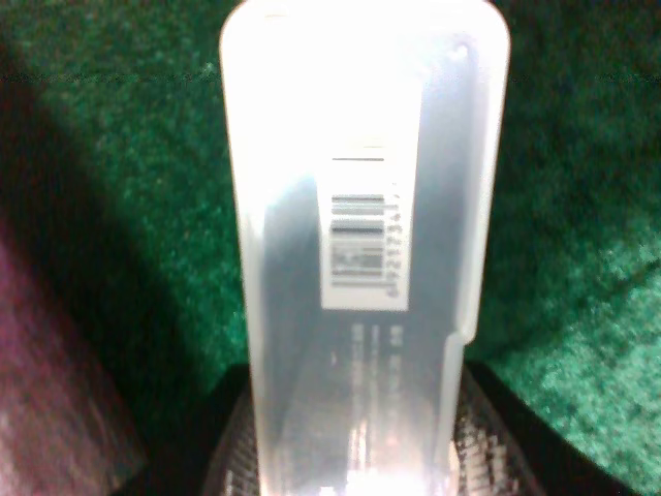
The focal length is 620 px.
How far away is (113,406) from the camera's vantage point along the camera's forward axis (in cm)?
16.4

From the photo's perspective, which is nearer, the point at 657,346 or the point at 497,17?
the point at 497,17

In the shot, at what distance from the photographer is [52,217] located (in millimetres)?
159

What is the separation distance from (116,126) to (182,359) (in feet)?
0.228

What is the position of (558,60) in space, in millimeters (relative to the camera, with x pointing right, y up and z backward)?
(51, 43, -140)

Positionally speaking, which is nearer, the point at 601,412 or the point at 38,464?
the point at 38,464

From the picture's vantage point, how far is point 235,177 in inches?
5.92

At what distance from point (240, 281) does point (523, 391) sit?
8.6cm

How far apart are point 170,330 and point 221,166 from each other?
0.171ft

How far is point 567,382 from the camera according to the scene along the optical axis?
18.6 centimetres

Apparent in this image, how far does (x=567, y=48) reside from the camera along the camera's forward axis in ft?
0.455

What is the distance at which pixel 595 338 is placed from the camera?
0.178 m

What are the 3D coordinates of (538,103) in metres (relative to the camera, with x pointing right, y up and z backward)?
(0.049, 0.034, -0.145)

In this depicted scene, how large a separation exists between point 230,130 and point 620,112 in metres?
0.091

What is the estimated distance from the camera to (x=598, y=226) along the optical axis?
0.161 meters

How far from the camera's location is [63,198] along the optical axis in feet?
0.513

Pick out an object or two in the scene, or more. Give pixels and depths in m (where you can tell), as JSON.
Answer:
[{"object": "dark mass", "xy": [51, 392], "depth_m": 0.146}, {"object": "bar", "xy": [360, 206]}]

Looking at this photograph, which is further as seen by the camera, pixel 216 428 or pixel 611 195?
pixel 611 195
